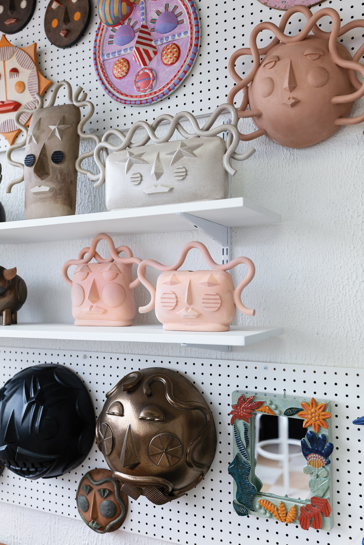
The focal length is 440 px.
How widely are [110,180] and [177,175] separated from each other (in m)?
0.18

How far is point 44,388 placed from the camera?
118 centimetres

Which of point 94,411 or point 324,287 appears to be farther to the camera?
point 94,411

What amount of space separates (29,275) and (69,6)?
853 millimetres

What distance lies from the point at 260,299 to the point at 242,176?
1.05 ft

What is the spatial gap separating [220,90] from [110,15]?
0.36 metres

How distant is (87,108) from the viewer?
4.30 feet

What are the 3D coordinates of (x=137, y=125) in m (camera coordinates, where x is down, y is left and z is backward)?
(-0.34, 0.10, -1.02)

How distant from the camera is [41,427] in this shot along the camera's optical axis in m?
1.13

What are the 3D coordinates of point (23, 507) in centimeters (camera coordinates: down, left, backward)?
(74, 50, -138)

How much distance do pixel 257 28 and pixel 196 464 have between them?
1010 mm

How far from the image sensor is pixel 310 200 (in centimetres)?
104

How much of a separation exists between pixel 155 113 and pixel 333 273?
0.65 meters

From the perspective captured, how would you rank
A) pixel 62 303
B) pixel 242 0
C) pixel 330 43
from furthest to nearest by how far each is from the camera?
pixel 62 303 → pixel 242 0 → pixel 330 43

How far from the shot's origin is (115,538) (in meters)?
1.23

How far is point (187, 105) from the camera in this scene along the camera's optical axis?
1.17m

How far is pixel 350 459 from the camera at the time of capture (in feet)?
3.15

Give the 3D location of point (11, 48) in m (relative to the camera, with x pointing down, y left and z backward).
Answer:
(-0.74, 0.56, -1.44)

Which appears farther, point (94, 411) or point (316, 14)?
point (94, 411)

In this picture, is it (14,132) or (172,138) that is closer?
(172,138)

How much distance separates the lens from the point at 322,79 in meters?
0.91

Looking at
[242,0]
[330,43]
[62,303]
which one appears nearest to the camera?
[330,43]

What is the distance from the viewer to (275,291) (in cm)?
107
